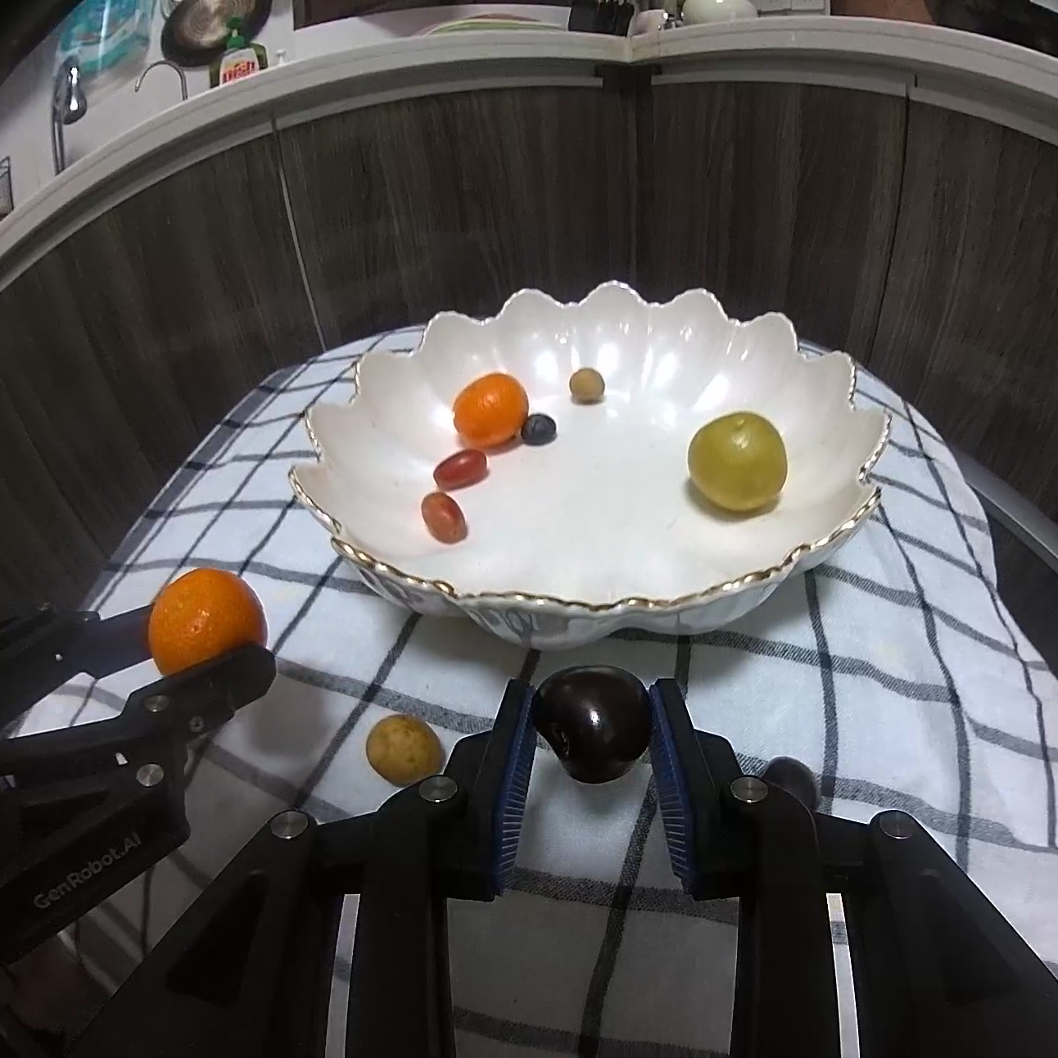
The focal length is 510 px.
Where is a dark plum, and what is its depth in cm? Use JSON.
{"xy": [593, 721], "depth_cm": 10.6}
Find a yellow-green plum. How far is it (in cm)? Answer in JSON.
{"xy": [738, 463], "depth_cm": 21.6}
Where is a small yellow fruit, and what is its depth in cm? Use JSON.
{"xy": [404, 750], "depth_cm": 15.2}
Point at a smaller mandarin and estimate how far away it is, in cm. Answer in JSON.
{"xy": [490, 408], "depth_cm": 27.0}
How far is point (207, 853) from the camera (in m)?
0.130
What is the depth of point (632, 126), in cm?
48.4
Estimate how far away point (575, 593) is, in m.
0.214
